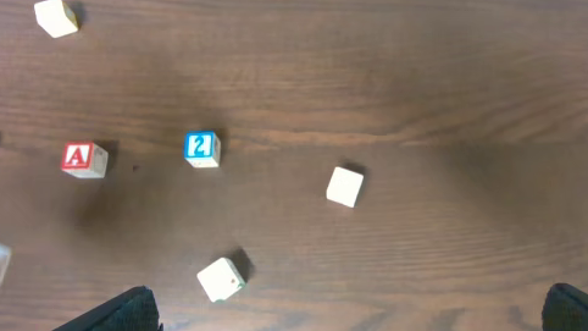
1. With the gripper at the image centre, which of its sides is less likely to bump the red-faced cube at (86,158), left or right?
Right
2. If a finger tracing straight across the picture must touch the blue-bordered block at (203,142) before the red-faced cube at (86,158), does it start from the right or left?
Right
3. From the camera's view, to sweep the blue-bordered block at (203,142) away from the gripper, do you sweep to the right?
No
